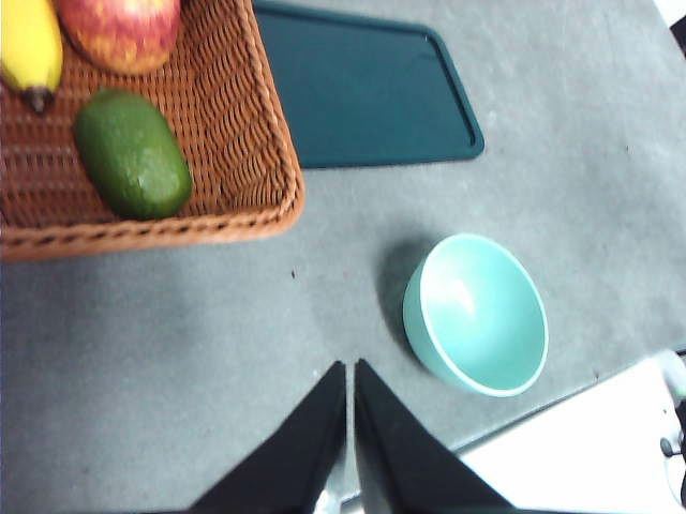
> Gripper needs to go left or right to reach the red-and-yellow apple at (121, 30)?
Left.
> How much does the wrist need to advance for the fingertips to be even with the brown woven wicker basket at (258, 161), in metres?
Approximately 0.217 m.
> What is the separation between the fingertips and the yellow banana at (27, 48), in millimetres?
Approximately 270 mm.
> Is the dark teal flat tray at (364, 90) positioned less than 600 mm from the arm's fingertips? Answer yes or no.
Yes.
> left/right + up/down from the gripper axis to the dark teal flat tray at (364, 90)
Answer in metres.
Right by 0.012 m / up by 0.058 m.
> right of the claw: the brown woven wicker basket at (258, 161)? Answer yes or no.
No.
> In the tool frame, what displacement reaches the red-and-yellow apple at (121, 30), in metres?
Left by 0.135 m / up by 0.096 m / forward by 0.210 m.
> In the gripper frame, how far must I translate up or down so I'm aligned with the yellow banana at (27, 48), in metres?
Up by 0.085 m.
